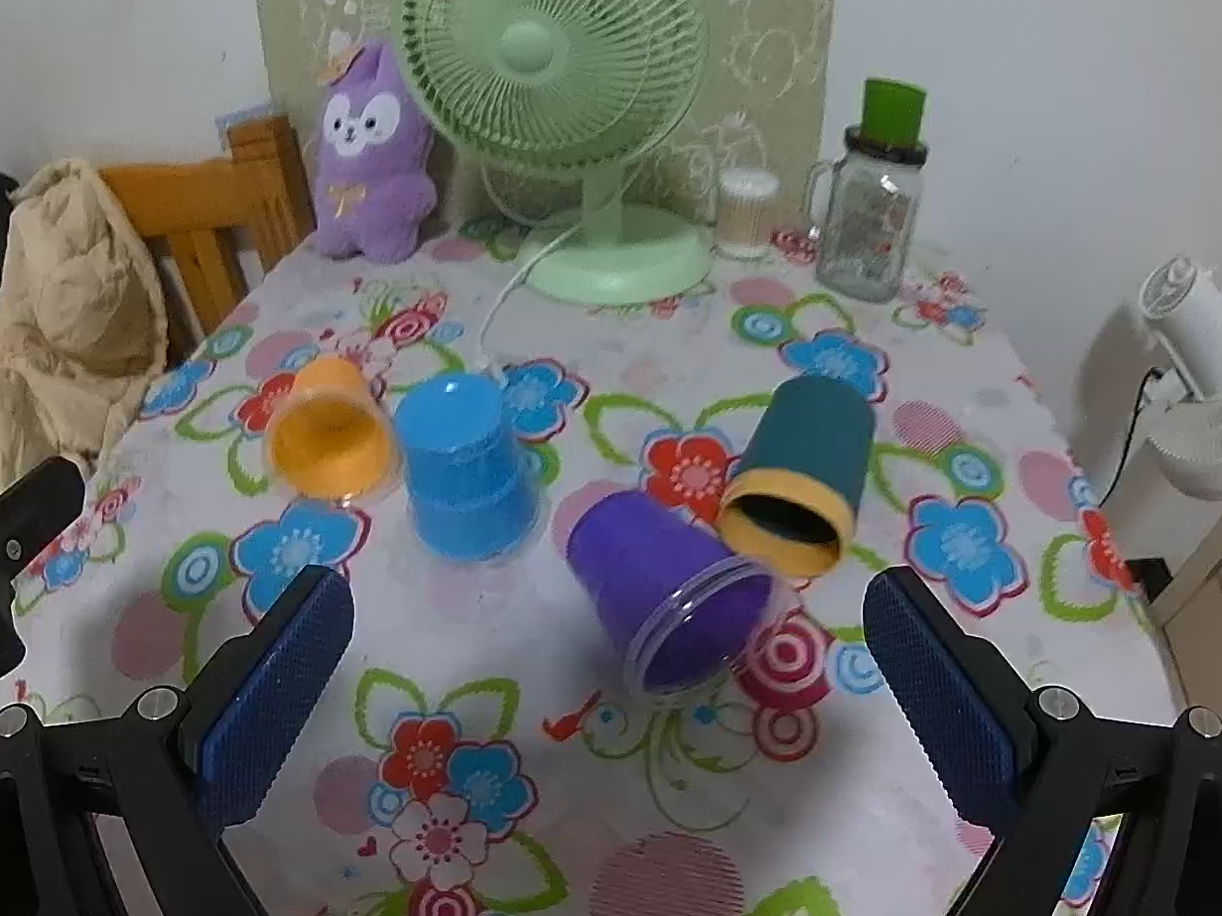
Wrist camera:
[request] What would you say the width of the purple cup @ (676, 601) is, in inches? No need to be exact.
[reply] 2 in, roughly.
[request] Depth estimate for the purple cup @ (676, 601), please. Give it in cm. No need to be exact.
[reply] The camera is 21 cm from the purple cup @ (676, 601).
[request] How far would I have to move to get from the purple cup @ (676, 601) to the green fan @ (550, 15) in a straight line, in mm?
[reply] Somewhere around 328 mm.
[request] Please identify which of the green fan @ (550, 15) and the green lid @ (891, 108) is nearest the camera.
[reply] Going with the green fan.
